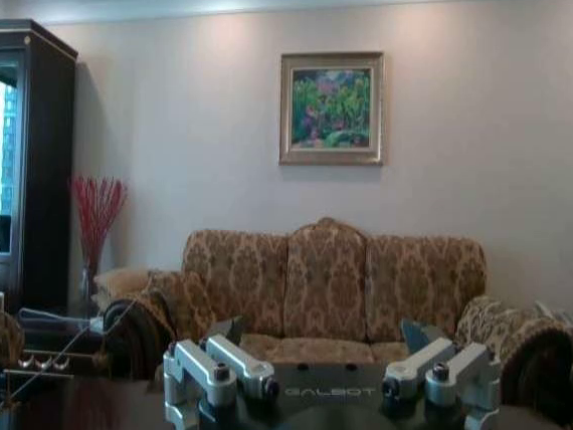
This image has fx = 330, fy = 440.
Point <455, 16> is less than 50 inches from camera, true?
No.

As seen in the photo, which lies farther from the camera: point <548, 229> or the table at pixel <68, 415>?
Point <548, 229>.

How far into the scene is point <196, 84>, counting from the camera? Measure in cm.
272.2 centimetres.

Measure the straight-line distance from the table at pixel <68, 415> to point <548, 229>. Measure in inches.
109.7 inches.

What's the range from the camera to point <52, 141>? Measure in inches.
106.1 inches.

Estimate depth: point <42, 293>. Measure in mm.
2586 millimetres.

